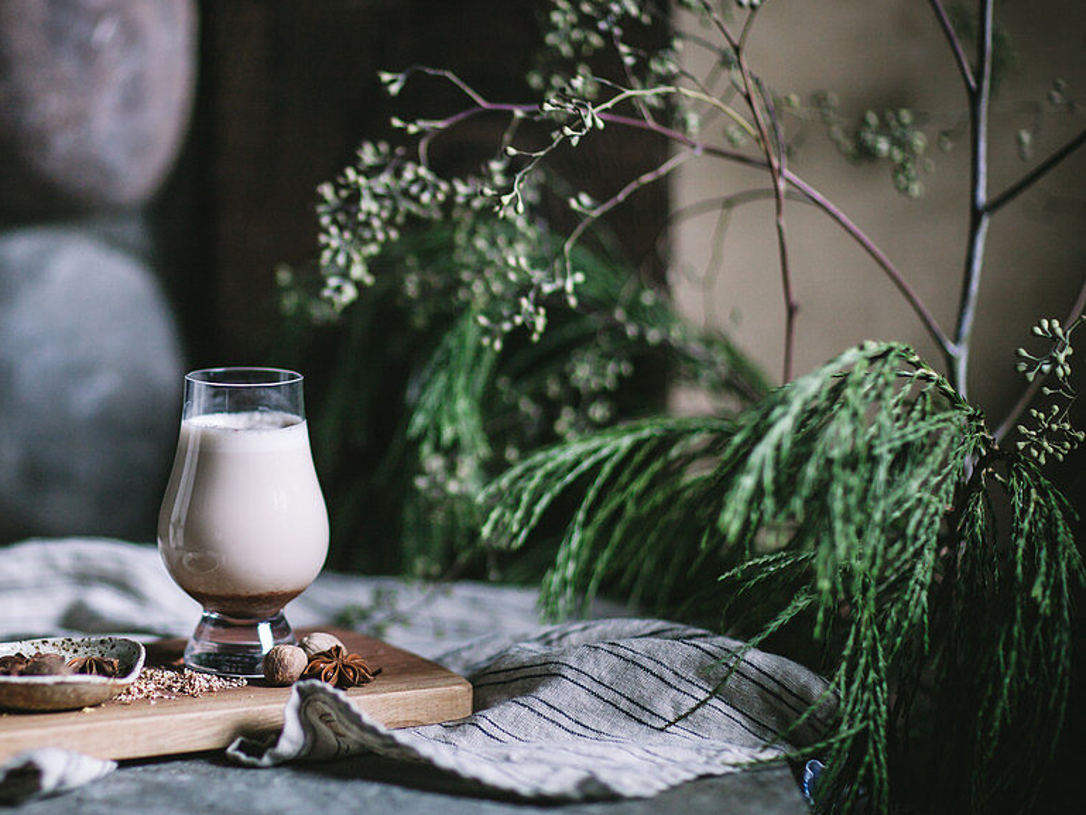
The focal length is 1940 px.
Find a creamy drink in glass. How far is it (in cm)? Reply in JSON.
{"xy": [243, 513], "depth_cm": 74.1}
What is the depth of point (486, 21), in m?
1.020
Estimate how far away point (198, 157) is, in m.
1.077
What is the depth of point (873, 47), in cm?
97.8
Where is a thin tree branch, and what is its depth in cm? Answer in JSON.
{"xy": [819, 204], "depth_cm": 80.6}
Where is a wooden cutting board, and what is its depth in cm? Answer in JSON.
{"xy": [88, 728], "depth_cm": 69.8}
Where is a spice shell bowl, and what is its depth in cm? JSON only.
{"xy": [31, 688], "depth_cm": 70.2}
